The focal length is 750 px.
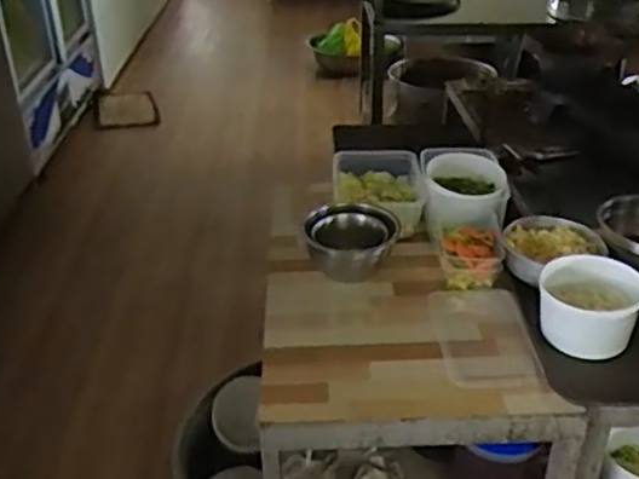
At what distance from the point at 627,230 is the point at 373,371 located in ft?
2.052

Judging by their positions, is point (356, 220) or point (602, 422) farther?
point (356, 220)

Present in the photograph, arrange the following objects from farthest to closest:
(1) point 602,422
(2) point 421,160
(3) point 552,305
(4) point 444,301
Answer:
(2) point 421,160 > (4) point 444,301 > (3) point 552,305 > (1) point 602,422

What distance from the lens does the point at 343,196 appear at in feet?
5.597

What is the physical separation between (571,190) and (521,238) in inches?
26.56

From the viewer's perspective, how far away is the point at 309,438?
3.800ft

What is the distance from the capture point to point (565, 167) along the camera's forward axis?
6.663 feet

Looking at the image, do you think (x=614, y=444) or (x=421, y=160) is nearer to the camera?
(x=614, y=444)

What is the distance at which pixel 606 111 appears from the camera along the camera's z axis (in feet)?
6.450

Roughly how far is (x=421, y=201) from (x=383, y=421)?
0.570 meters

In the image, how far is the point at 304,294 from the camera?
1403 millimetres

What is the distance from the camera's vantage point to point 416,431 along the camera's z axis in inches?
45.08

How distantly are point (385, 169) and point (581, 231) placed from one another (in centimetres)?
49.7

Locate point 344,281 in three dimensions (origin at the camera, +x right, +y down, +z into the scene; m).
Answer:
(0.047, 0.079, 1.409)

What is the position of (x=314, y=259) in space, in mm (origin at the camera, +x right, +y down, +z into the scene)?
(-10, 39, 1449)

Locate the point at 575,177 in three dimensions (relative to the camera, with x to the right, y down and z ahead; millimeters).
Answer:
(706, -172, 2036)

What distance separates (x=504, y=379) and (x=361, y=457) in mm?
362

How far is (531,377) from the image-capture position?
46.70 inches

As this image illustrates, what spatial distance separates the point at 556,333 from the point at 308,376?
0.425 m

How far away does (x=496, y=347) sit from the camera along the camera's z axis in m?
1.252

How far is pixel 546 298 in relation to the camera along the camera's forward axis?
4.124ft

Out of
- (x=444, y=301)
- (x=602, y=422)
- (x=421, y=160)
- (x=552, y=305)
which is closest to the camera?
(x=602, y=422)

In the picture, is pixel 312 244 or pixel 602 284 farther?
pixel 312 244
